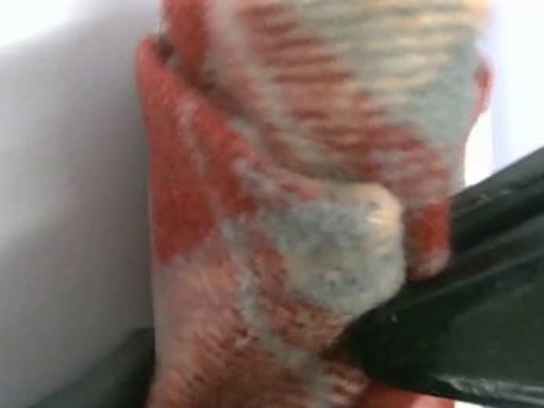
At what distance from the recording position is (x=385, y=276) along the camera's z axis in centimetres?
7.7

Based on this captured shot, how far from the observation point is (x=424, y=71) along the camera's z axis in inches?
2.94

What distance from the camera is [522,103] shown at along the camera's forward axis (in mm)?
658

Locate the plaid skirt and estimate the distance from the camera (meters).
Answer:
(278,202), 0.077 meters

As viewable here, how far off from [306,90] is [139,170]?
86 mm

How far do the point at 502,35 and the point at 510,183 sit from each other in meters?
0.623

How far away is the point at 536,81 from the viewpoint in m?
0.647

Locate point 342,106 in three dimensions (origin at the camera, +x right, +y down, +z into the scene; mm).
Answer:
(8, -11, 75)

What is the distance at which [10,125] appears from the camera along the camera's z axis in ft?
0.396

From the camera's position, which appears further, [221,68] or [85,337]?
[85,337]

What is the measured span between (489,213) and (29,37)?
96 mm

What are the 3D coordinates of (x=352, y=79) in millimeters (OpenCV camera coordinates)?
(9, -14, 75)

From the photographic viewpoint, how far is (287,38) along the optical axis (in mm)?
77

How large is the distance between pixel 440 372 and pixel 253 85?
44 millimetres

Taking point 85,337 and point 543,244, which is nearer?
point 543,244

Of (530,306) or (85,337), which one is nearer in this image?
(530,306)

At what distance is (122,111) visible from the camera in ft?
0.490

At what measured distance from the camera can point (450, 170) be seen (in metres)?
0.078
